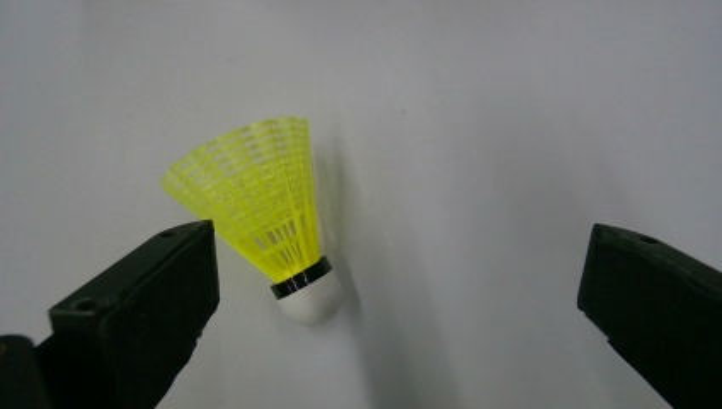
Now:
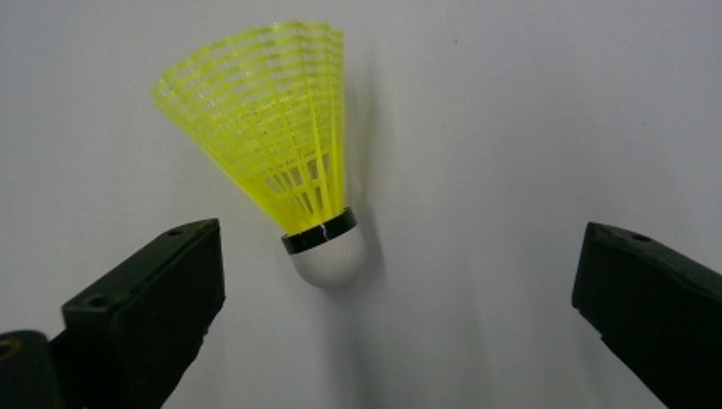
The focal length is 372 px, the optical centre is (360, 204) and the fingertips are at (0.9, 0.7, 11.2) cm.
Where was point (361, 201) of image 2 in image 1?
[337, 250]
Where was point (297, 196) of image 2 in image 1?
[280, 251]
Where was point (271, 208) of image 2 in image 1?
[260, 262]
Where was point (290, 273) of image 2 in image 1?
[279, 316]
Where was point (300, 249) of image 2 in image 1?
[286, 294]
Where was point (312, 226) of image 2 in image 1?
[294, 274]
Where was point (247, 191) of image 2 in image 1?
[240, 250]
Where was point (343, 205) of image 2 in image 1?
[319, 254]
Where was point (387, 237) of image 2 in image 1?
[360, 278]
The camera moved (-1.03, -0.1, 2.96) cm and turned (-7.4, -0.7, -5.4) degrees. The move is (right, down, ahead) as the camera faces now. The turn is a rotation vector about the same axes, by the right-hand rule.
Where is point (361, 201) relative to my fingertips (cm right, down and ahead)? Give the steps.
In image 1: (337, 250)
Lens distortion: small
With the camera's turn undone = (337, 250) rotated by (7.4, 0.7, 5.4) degrees = (340, 200)
Parallax in x = 340 - 361 = -21 px
Pixels from centre = 340 - 360 = -20 px
Depth = (focal length * move right - pixels from centre * move ahead) / parallax = (372 * (-1.03) - (-20) * 2.96) / (-21) = (-383.16 - (-59.2)) / (-21) = -323.96 / (-21) = 15.4 cm
Right of the camera = (x - centre x) * depth / focal length = (361 - 360) * 15.4 / 372 = 0.0 cm
Down from the camera = (y - centre y) * depth / focal length = (201 - 204) * 15.4 / 372 = -0.1 cm
From the fingertips = (right, down, depth) - fingertips = (0.0, -0.1, 15.4) - (0.9, 0.7, 11.2) = (-0.9, -0.8, 4.2) cm
Between the fingers? no
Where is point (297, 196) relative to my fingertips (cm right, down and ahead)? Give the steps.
In image 1: (280, 251)
Lens distortion: small
With the camera's turn undone = (280, 251) rotated by (7.4, 0.7, 5.4) degrees = (283, 195)
Parallax in x = 283 - 297 = -14 px
Pixels from centre = 283 - 360 = -77 px
Depth = (focal length * move right - pixels from centre * move ahead) / parallax = (372 * (-1.03) - (-77) * 2.96) / (-14) = (-383.16 - (-227.92)) / (-14) = -155.24 / (-14) = 11.1 cm
Right of the camera = (x - centre x) * depth / focal length = (297 - 360) * 11.1 / 372 = -1.9 cm
Down from the camera = (y - centre y) * depth / focal length = (196 - 204) * 11.1 / 372 = -0.2 cm
From the fingertips = (right, down, depth) - fingertips = (-1.9, -0.2, 11.1) - (0.9, 0.7, 11.2) = (-2.8, -0.9, -0.1) cm
Between the fingers? maybe
